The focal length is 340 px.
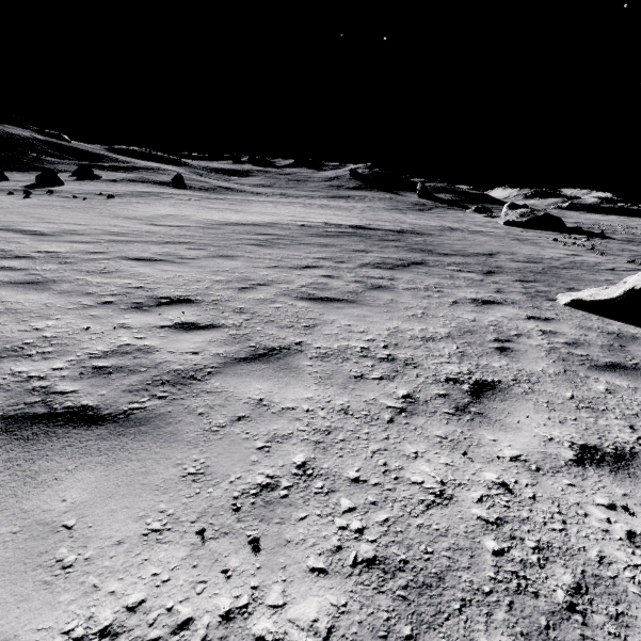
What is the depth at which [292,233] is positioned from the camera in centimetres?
1475

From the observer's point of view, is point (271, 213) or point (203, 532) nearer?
point (203, 532)

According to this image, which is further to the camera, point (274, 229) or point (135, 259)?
point (274, 229)

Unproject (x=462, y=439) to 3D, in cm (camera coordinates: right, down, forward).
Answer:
(106, 89, 255)

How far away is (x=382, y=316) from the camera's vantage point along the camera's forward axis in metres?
5.28

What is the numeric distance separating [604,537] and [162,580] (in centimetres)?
222

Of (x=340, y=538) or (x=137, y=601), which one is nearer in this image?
(x=137, y=601)

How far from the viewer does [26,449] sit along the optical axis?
2025 mm

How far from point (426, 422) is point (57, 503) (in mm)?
2366

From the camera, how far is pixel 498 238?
2091cm

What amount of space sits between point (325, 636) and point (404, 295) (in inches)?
231

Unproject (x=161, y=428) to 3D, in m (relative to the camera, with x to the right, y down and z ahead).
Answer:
(-1.07, 0.73, 2.33)

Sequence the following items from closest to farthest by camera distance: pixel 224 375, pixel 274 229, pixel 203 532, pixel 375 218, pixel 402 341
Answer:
pixel 203 532 → pixel 224 375 → pixel 402 341 → pixel 274 229 → pixel 375 218

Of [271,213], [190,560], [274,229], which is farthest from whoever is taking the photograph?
[271,213]

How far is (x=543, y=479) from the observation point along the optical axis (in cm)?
222

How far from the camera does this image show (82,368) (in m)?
2.95

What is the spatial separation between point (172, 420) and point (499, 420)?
2.58 m

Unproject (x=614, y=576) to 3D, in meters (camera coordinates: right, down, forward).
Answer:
(1.41, 1.22, 1.63)

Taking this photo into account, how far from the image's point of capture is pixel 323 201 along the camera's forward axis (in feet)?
159

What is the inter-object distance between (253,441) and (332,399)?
0.82m

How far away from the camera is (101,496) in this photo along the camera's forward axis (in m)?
1.78

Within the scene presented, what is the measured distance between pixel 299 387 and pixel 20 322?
3198 mm

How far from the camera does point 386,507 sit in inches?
74.3
